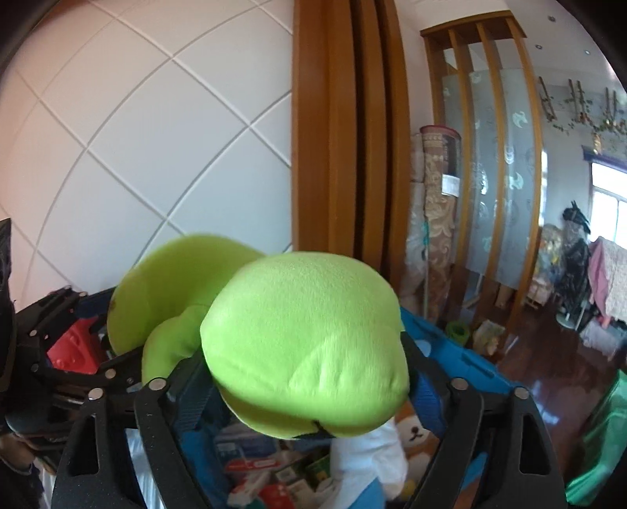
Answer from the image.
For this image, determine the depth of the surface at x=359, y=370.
Around 7.8 cm.
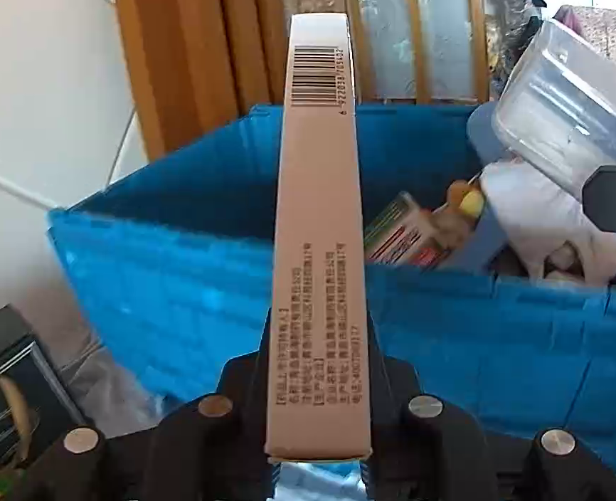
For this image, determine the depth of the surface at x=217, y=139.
Around 61.5 cm.
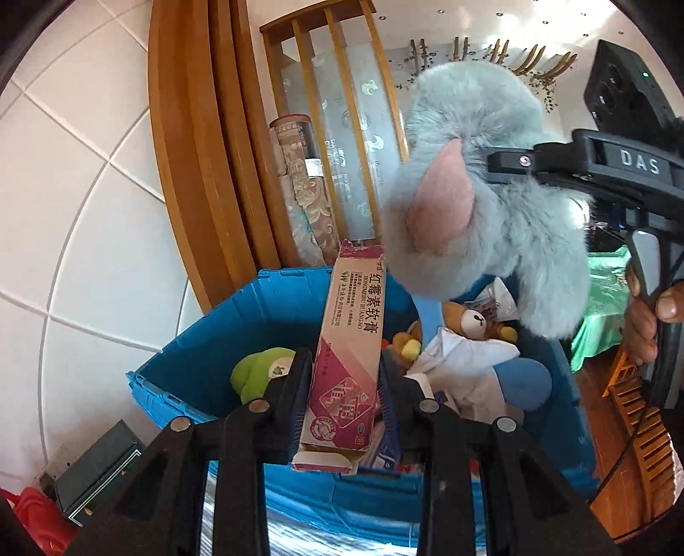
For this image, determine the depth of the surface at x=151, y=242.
Around 59.1 cm.
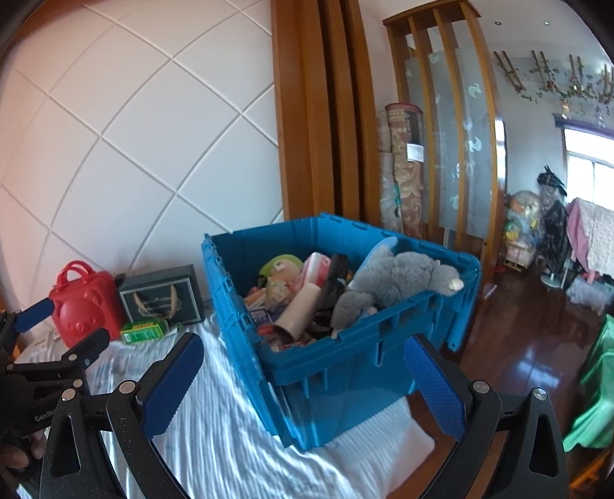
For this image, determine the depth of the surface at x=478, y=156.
Around 103.2 cm.
